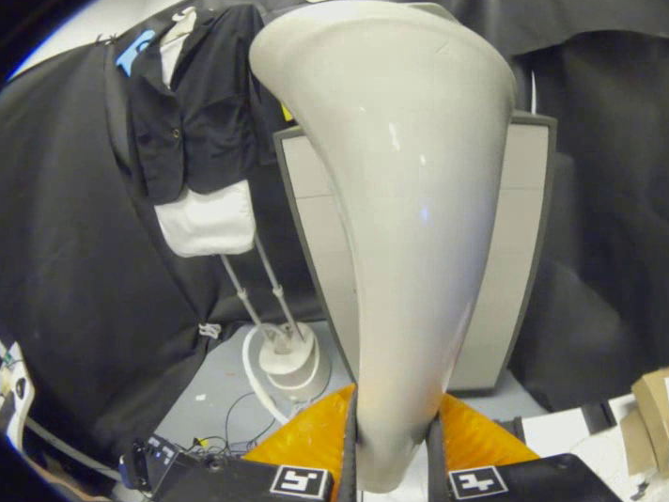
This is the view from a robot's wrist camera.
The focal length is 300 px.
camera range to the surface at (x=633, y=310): 46.0 centimetres
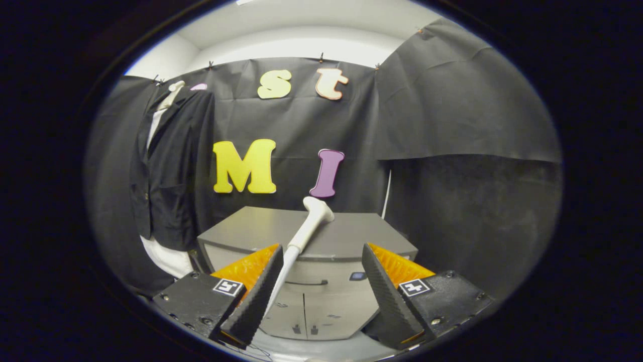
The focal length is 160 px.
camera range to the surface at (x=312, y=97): 75.7 centimetres
